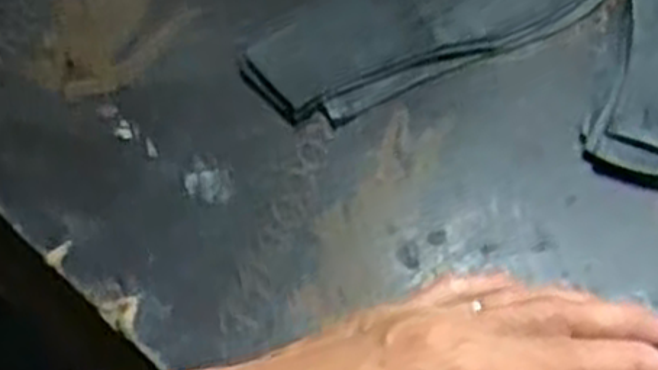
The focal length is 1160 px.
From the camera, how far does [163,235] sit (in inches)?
17.29

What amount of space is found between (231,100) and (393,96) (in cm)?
6.6

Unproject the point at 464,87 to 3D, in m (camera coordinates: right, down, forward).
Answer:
(0.056, -0.040, 0.478)

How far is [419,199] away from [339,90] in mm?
64

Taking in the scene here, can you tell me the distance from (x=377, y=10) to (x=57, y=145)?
0.142 meters

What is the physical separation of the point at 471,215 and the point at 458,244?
14 millimetres

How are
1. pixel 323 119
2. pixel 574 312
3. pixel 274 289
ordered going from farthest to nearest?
pixel 323 119 > pixel 274 289 > pixel 574 312

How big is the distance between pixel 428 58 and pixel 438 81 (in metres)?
0.011

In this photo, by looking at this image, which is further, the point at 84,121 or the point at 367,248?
the point at 84,121

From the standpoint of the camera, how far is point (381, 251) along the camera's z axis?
42.6cm

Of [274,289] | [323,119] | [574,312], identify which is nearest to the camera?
[574,312]

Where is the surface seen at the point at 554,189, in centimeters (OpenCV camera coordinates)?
(8.6, 0.2, 43.8)

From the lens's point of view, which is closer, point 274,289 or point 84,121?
point 274,289

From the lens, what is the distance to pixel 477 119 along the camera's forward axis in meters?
0.464

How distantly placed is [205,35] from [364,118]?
0.259 ft

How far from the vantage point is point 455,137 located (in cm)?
46.1

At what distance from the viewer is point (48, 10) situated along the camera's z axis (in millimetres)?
523

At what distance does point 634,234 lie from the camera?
0.425 metres

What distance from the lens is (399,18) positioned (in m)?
0.487

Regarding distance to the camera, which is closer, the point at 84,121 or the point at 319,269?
the point at 319,269

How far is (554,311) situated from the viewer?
0.363 m

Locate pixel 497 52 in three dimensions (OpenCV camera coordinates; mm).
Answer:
(72, -56, 490)

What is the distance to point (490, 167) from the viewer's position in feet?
1.462
